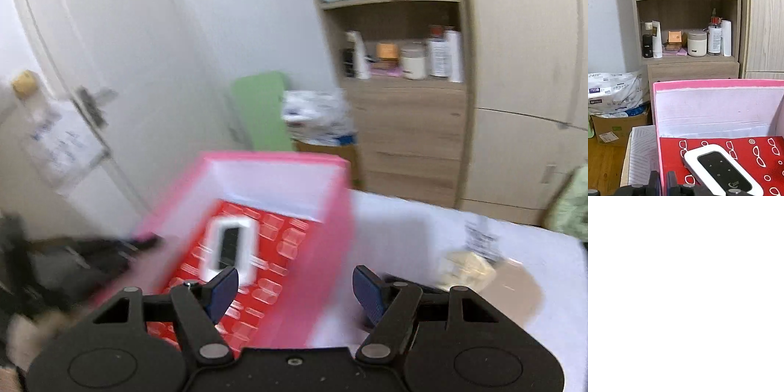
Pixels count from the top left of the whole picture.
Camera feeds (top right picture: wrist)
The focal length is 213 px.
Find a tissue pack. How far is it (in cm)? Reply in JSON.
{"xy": [614, 92], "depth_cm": 116.7}
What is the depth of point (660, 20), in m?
1.121
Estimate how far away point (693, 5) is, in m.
1.067
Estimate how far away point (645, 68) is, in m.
1.157
